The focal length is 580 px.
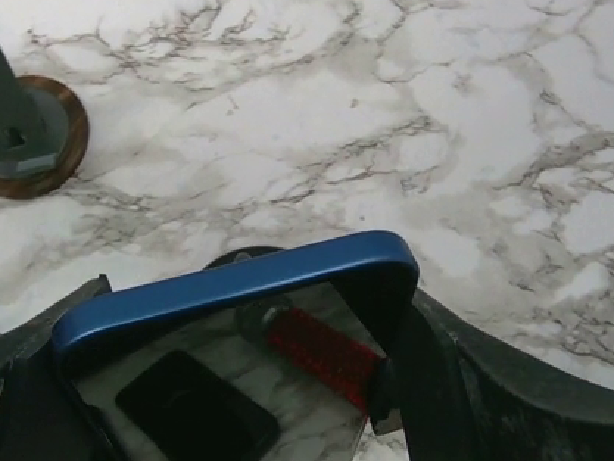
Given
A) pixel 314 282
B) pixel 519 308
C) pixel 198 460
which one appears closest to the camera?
pixel 314 282

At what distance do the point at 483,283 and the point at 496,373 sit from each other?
0.31m

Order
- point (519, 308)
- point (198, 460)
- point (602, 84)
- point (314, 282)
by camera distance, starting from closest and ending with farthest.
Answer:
1. point (314, 282)
2. point (198, 460)
3. point (519, 308)
4. point (602, 84)

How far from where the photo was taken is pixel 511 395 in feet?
0.25

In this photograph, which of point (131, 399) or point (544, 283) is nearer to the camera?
point (131, 399)

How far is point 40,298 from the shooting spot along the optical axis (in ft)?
1.24

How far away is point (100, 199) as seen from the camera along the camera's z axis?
39.4 centimetres

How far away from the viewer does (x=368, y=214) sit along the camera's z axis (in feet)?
1.29

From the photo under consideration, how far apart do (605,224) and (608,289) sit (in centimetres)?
4.3

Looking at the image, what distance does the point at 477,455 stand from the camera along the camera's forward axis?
0.280ft

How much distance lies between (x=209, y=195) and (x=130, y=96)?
0.320 ft

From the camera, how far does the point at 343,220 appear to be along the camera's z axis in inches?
15.45

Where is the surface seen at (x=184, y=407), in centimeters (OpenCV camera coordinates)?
(-2.6, 3.8, 12.4)

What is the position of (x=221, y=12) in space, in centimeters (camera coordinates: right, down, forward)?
(-6.5, -16.5, 43.0)

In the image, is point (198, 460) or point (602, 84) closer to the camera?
point (198, 460)

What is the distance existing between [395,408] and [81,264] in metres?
0.29

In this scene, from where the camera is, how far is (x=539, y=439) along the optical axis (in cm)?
6.6

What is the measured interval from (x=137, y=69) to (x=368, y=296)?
35.9cm

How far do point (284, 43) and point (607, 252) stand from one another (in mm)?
265

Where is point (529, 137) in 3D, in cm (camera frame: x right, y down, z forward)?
(15.4, -6.5, 40.8)

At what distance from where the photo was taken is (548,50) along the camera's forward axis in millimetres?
424

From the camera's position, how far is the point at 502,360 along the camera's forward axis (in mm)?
93

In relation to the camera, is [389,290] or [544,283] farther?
[544,283]
